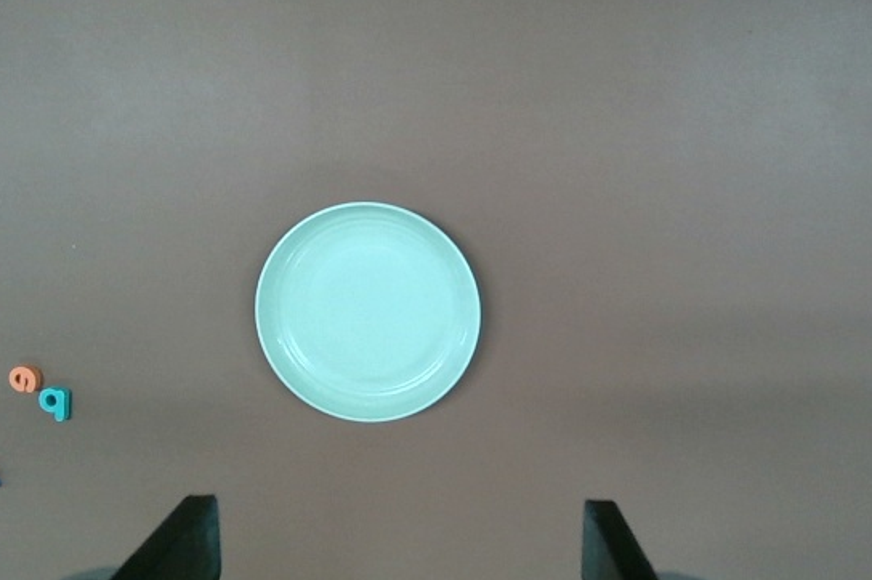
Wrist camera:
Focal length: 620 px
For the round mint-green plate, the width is 7.8 inches.
